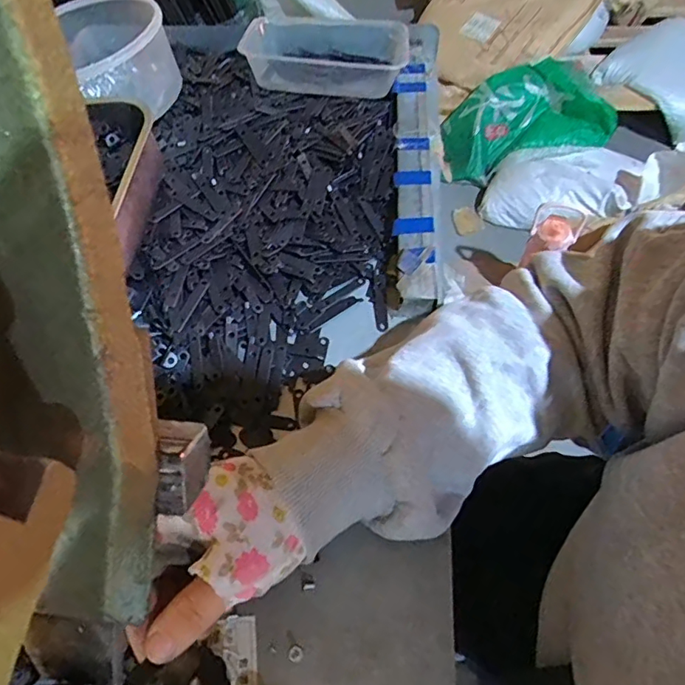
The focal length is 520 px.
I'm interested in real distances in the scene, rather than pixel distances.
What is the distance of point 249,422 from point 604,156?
5.392ft

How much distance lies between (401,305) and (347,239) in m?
0.08

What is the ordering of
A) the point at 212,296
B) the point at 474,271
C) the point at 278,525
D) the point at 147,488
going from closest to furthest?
the point at 147,488 < the point at 278,525 < the point at 212,296 < the point at 474,271

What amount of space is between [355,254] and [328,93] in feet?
0.69

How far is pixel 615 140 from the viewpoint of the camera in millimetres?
1644

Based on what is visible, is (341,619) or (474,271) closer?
(341,619)

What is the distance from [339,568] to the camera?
30.9 centimetres

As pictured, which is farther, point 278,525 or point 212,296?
point 212,296

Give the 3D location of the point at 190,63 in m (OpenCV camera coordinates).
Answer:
(-0.161, -0.294, 0.540)

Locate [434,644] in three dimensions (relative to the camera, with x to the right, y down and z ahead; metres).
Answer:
(0.051, 0.170, 0.291)

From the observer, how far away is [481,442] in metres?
0.29

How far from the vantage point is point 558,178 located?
1.50m

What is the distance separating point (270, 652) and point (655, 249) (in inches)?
12.29

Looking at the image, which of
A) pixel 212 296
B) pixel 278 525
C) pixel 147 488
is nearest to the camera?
pixel 147 488

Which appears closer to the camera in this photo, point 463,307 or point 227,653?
point 227,653

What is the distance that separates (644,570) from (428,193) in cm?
31.4

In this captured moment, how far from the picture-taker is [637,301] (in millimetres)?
277

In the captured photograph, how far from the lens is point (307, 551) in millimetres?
251

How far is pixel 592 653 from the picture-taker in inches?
12.58

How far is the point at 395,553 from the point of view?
31.2cm

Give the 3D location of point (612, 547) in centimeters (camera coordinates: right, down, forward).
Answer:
(15.5, 11.8, 30.0)

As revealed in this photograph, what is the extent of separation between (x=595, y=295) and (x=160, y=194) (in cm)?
35.1

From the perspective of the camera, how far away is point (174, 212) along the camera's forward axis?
17.06 inches
